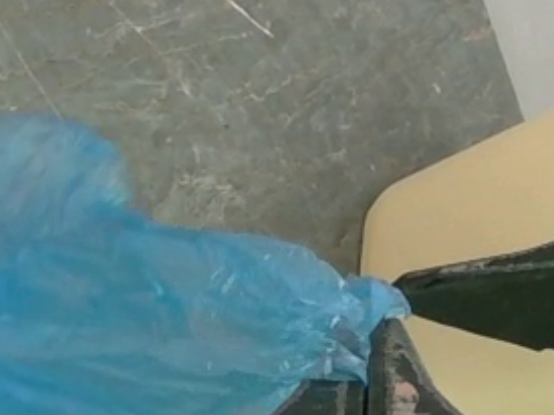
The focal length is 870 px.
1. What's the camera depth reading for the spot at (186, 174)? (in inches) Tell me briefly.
The scene depth at the spot at (186, 174) is 20.3 inches.
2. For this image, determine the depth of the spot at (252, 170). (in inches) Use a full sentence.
Seen from the camera, the spot at (252, 170) lies at a depth of 21.9 inches.
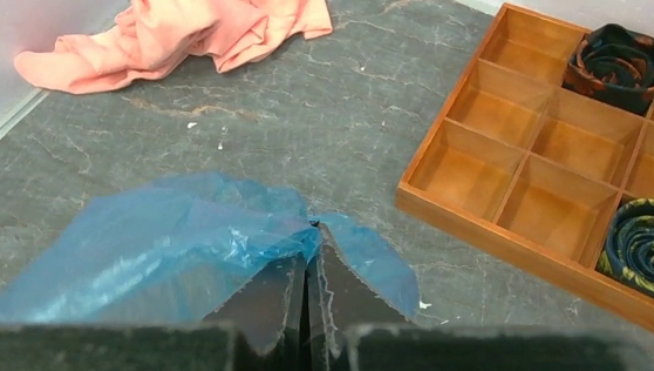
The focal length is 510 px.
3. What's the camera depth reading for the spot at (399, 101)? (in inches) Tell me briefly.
The scene depth at the spot at (399, 101) is 22.0 inches.
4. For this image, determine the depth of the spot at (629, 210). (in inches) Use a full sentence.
Seen from the camera, the spot at (629, 210) lies at a depth of 16.9 inches.
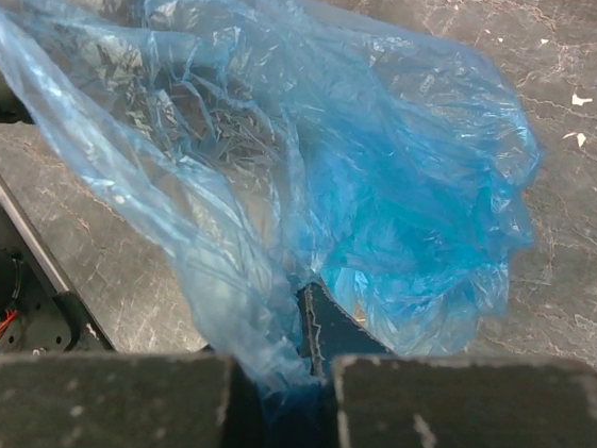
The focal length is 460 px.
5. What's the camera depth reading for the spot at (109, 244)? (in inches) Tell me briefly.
The scene depth at the spot at (109, 244) is 15.5 inches.
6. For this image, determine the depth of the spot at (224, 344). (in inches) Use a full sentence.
Seen from the camera, the spot at (224, 344) lies at a depth of 3.3 inches.
